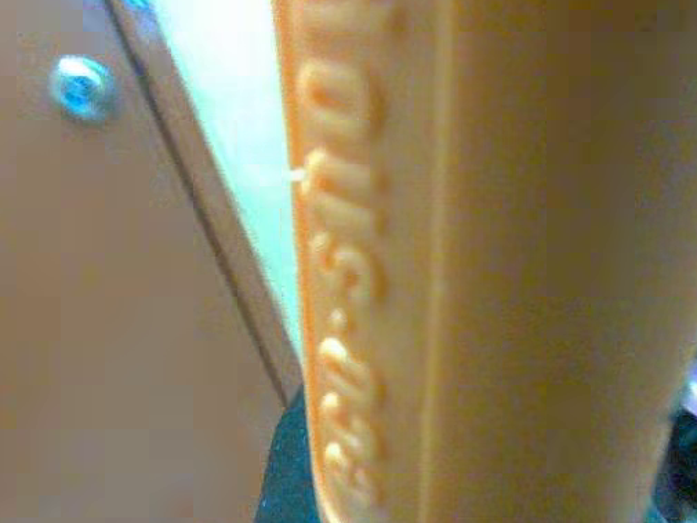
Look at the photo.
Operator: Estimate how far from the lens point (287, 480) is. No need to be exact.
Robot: About 0.07 m.
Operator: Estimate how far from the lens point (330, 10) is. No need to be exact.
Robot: About 0.04 m.
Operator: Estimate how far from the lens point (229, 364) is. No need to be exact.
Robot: About 0.70 m.
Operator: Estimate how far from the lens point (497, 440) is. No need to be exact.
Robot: About 0.05 m.
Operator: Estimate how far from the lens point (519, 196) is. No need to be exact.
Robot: About 0.04 m.
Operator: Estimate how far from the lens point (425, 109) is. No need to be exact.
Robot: About 0.04 m.
